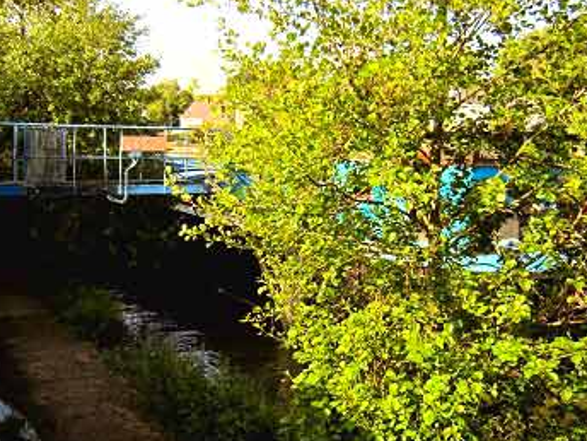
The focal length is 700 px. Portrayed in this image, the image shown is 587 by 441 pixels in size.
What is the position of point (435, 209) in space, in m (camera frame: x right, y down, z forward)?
(1.23, -0.10, 6.11)

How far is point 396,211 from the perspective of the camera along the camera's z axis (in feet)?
19.9

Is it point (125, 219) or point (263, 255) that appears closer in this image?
point (263, 255)

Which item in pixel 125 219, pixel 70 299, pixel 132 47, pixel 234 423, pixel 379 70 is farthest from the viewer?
pixel 132 47

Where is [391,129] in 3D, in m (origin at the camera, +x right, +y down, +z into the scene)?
(0.79, -0.73, 5.60)

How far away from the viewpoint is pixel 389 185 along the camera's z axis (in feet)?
17.9

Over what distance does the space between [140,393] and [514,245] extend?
6.32m

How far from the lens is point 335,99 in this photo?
230 inches

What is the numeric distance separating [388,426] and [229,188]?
249 centimetres

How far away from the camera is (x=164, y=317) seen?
52.4 ft

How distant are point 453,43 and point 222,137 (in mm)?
2462

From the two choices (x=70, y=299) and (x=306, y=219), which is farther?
(x=70, y=299)

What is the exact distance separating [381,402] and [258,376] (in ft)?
22.0

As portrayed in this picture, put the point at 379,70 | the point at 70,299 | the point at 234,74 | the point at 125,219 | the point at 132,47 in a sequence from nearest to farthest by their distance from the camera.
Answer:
the point at 379,70, the point at 234,74, the point at 70,299, the point at 125,219, the point at 132,47

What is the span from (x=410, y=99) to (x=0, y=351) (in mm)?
8538

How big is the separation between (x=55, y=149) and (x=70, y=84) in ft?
13.3

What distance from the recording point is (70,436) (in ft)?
29.0

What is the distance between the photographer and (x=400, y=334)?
19.2 feet

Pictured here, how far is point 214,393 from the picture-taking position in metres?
9.54

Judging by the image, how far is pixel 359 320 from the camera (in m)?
5.83

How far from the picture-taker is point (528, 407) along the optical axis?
6.52 metres

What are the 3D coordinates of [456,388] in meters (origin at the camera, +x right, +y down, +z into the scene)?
(1.27, 1.31, 5.59)

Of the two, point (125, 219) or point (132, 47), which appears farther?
point (132, 47)
